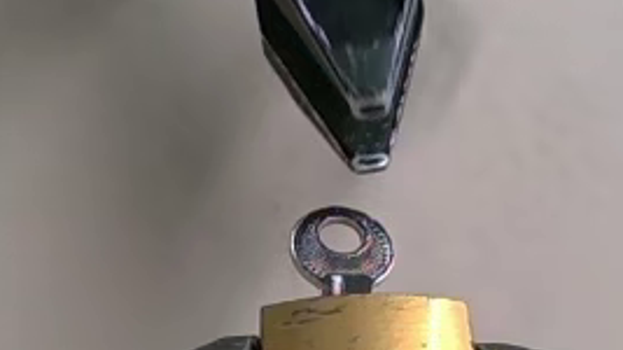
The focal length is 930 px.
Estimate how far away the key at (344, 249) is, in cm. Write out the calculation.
Physical span ≈ 1.3 cm
Edges: (290, 249), (393, 249)
Span in the image = 393 − 290 = 103 px
Depth = focal length × physical span / span in the image = 930 × 1.3 / 103 = 11.7 cm
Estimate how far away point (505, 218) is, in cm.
28.0
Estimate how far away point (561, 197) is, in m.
0.300
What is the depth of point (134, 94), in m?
0.221
